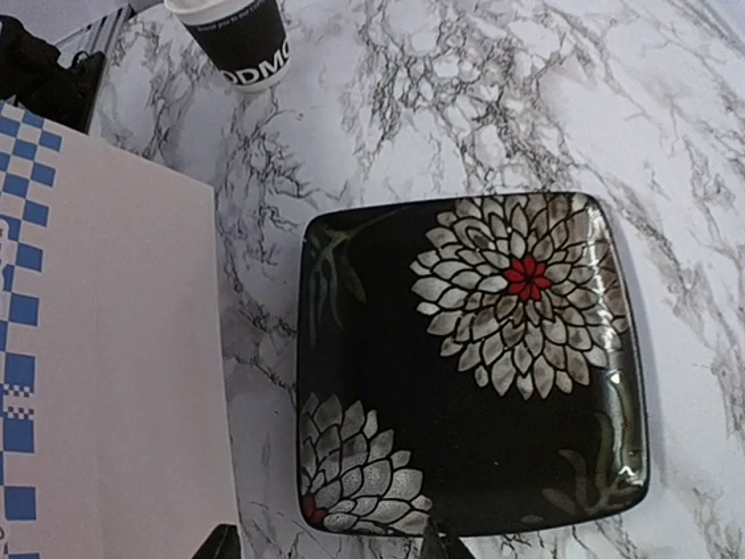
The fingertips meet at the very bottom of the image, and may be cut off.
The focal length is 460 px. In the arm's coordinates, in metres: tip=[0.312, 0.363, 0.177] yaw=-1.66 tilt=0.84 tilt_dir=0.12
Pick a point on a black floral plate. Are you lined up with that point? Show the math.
Black floral plate: pixel (470, 374)
Where the gripper would land if it went straight down: (388, 507)
Offset right in the image ~ 0.049 m
Offset up in the image ~ 0.072 m
Image right, in the arm's axes = (cos(yaw), sin(yaw)) = (cos(-1.66), sin(-1.66)) = (-0.089, -0.996)
Image up, in the arm's axes = (-sin(yaw), cos(yaw)) = (0.996, -0.089)
Move = offset right * image right + offset up * image up = 0.049 * (-0.089, -0.996) + 0.072 * (0.996, -0.089) = (0.067, -0.055) m
Target = tip + move = (0.312, 0.363) + (0.067, -0.055) = (0.379, 0.308) m
Length of the move = sqrt(0.067**2 + (-0.055)**2) = 0.087 m
Lined up (within 0.02 m)? 0.087 >= 0.02, so no
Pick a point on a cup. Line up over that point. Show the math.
Cup: pixel (240, 33)
Where the gripper would land if it went straight down: (388, 507)
Offset right in the image ~ -0.087 m
Offset up in the image ~ 0.330 m
Image right, in the arm's axes = (cos(yaw), sin(yaw)) = (cos(-1.66), sin(-1.66)) = (-0.089, -0.996)
Image up, in the arm's axes = (-sin(yaw), cos(yaw)) = (0.996, -0.089)
Move = offset right * image right + offset up * image up = -0.087 * (-0.089, -0.996) + 0.330 * (0.996, -0.089) = (0.336, 0.057) m
Target = tip + move = (0.312, 0.363) + (0.336, 0.057) = (0.648, 0.420) m
Length of the move = sqrt(0.336**2 + 0.057**2) = 0.341 m
Lined up to begin with (within 0.02 m)? 0.341 >= 0.02, so no
